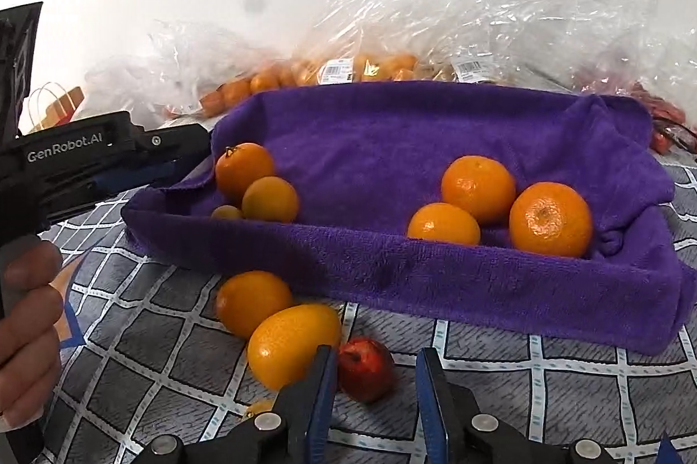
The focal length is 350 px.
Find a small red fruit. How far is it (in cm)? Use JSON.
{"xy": [367, 369], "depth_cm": 12.1}
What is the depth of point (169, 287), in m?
0.184
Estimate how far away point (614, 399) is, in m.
0.108
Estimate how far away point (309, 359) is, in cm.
12.5
